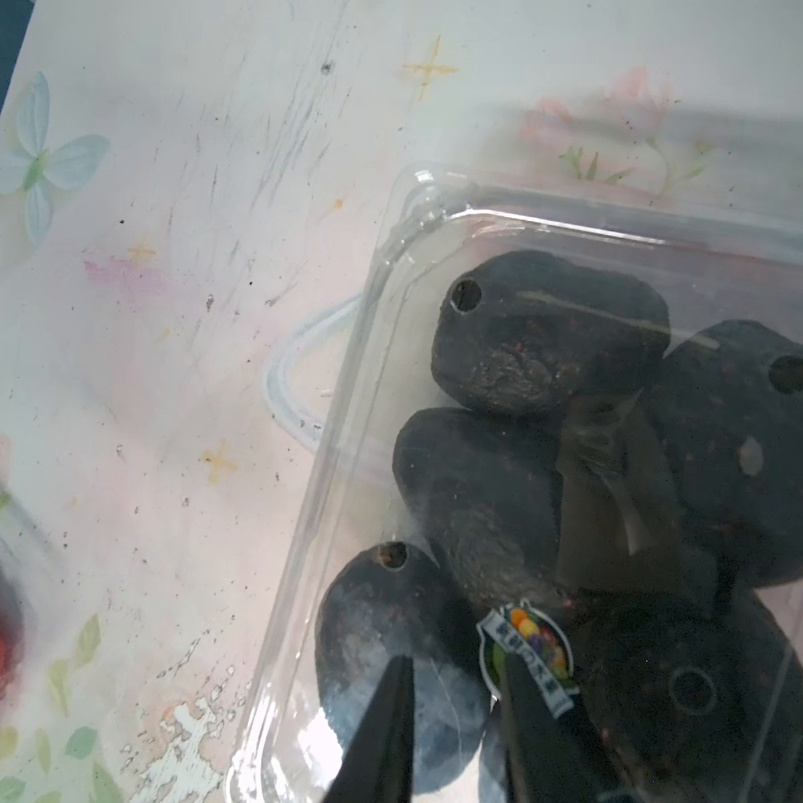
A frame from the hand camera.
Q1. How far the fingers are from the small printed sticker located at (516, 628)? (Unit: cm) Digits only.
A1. 2.0

